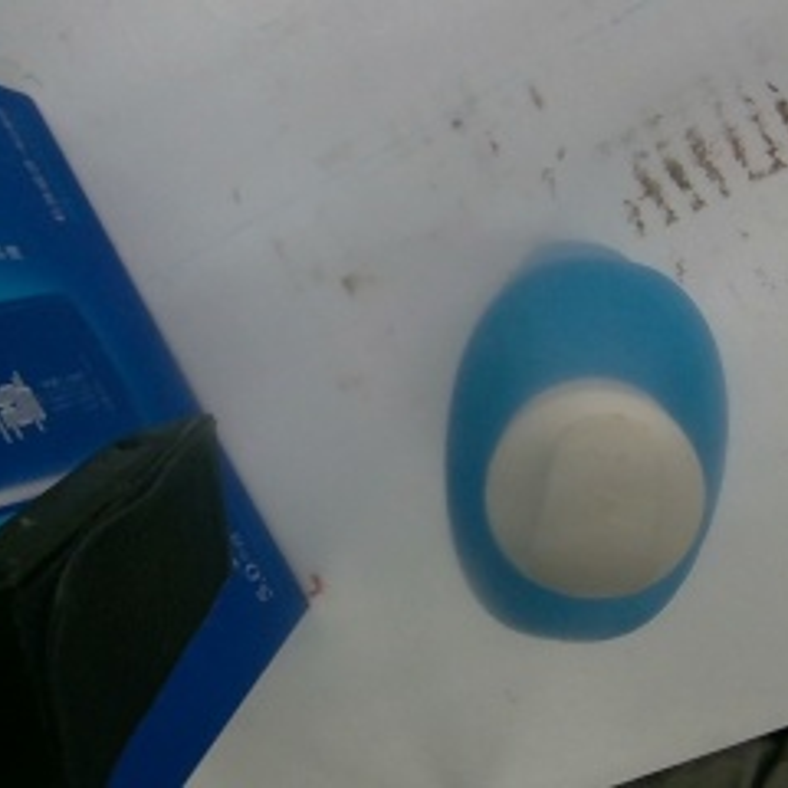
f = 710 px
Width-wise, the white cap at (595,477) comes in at 3.1 cm.
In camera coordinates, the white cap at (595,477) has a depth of 9.7 cm.
